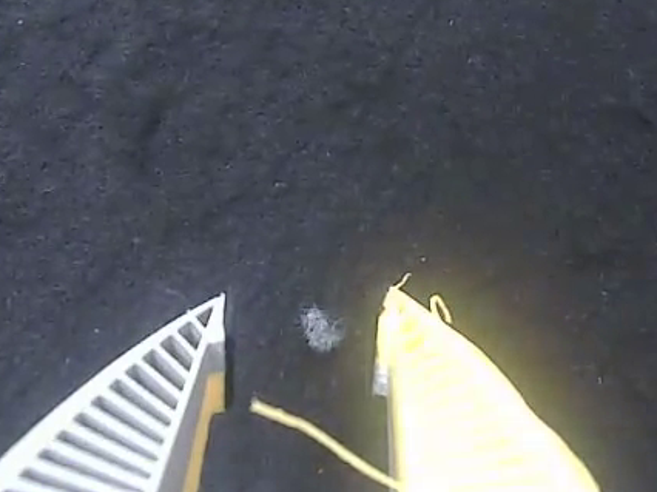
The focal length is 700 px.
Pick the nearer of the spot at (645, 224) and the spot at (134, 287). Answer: The spot at (134, 287)
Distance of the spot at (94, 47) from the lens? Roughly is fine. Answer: 20 centimeters
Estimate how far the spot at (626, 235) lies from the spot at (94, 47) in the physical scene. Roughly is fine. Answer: 16 centimeters
